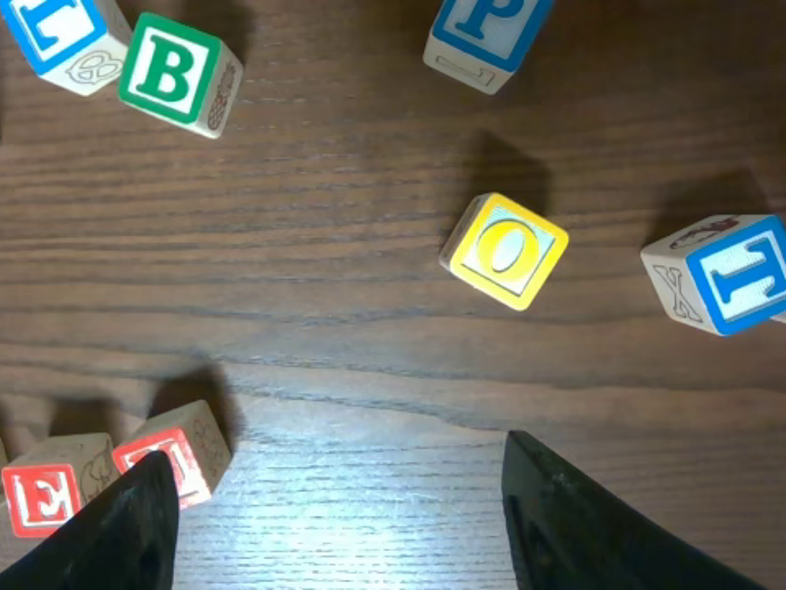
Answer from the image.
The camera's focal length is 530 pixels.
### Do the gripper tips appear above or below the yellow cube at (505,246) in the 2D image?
In the 2D image, the gripper tips are below the yellow cube at (505,246).

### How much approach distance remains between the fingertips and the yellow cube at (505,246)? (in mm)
The forward distance from the fingertips along the gripper's axis to the yellow cube at (505,246) is 93 mm.

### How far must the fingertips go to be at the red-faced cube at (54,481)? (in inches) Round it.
From the end effector fingertips to the red-faced cube at (54,481) it is 6 in.

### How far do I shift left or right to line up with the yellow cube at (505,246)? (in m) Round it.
The lateral move that lines the hand up with the yellow cube at (505,246) is 0.06 m right.

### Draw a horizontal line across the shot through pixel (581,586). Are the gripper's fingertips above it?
Yes.

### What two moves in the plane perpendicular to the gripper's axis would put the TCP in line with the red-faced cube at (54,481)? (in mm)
To center the red-faced cube at (54,481) on the tool axis, the gripper moves 103 mm left and 78 mm down.

